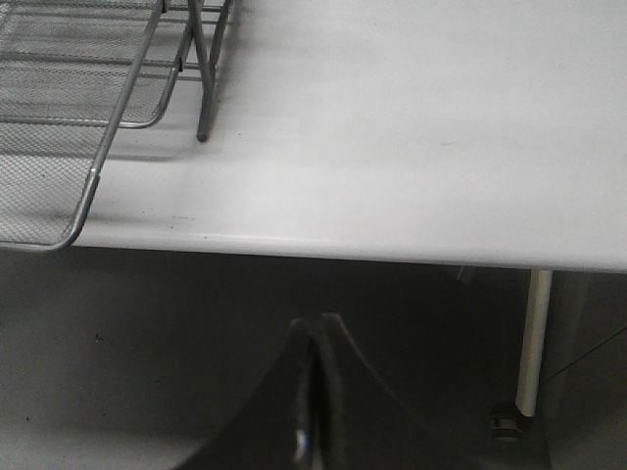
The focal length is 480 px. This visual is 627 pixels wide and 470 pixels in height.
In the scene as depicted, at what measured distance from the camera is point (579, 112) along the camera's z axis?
1.659 feet

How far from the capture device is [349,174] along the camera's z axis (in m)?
0.461

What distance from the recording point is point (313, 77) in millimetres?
534

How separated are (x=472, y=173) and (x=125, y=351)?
3.068 feet

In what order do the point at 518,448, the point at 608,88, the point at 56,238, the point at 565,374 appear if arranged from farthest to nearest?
the point at 518,448, the point at 565,374, the point at 608,88, the point at 56,238

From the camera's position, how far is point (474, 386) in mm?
1054

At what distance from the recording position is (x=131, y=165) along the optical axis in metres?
0.466

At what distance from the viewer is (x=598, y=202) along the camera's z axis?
1.464ft

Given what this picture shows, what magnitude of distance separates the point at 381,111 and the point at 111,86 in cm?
28.6

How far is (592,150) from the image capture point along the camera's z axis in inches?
18.83

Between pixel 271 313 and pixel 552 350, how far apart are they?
0.592m

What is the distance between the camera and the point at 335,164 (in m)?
0.468

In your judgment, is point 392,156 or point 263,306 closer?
point 392,156

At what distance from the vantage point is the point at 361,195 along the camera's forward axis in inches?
17.65

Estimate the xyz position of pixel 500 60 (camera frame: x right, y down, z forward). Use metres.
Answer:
(0.214, -0.184, 0.548)

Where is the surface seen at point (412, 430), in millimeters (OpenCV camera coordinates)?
(14, 29, 68)

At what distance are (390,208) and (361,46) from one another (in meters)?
0.226

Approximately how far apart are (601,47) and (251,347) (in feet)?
2.855

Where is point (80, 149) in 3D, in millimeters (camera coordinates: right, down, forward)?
(-226, -73, 478)

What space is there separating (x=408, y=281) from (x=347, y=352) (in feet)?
3.658

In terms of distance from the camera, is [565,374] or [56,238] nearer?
[56,238]

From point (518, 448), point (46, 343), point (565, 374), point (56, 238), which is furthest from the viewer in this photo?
point (46, 343)

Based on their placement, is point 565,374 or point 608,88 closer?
point 608,88
